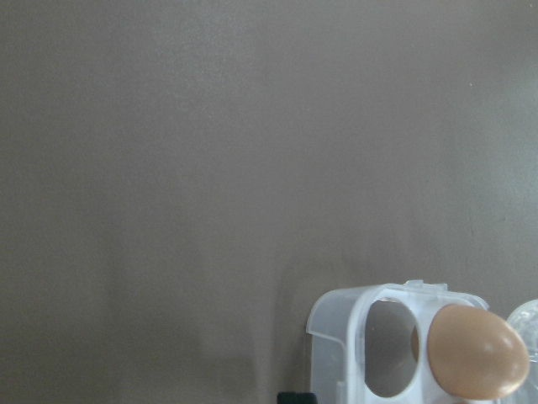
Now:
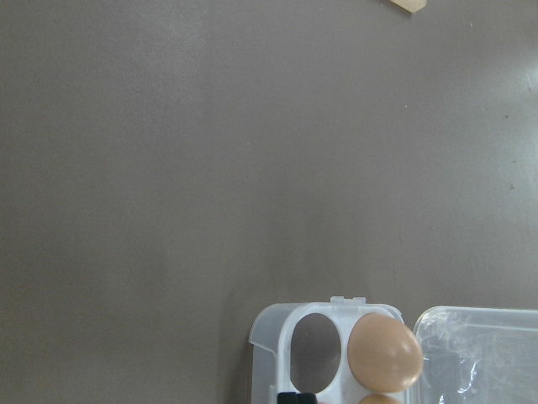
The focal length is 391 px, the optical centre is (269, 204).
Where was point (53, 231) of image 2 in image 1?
[84, 182]
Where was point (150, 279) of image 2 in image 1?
[194, 247]
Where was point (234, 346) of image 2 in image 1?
[289, 336]
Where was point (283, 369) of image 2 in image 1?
[355, 361]
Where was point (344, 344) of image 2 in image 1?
[423, 339]
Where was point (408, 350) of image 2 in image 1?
[510, 347]
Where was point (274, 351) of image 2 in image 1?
[342, 340]
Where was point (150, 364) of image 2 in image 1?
[192, 350]
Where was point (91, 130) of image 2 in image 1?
[131, 71]
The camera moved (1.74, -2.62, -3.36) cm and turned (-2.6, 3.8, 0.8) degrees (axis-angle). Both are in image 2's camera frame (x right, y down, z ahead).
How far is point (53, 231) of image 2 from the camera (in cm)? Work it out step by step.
Match in image 1: (84, 182)
Lens distortion: small
With the camera's turn undone = (84, 182) rotated by (2.6, -3.8, -0.8) degrees = (50, 166)
Disparity in y = 166 - 231 = -65 px
Pixels from centre = 166 - 204 = -38 px
Depth = (focal length · move down - pixels from centre · move ahead) / disparity = (391 · (-2.62) - (-38) · (-3.36)) / (-65) = (-1024.42 - 127.68) / (-65) = -1152.1 / (-65) = 17.7 cm
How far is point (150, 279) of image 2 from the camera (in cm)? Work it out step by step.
Match in image 1: (194, 247)
Lens distortion: small
With the camera's turn undone = (194, 247) rotated by (2.6, -3.8, -0.8) degrees = (168, 231)
Disparity in y = 231 - 279 = -48 px
Pixels from centre = 231 - 204 = 27 px
Depth = (focal length · move down - pixels from centre · move ahead) / disparity = (391 · (-2.62) - 27 · (-3.36)) / (-48) = (-1024.42 - (-90.72)) / (-48) = -933.7 / (-48) = 19.5 cm
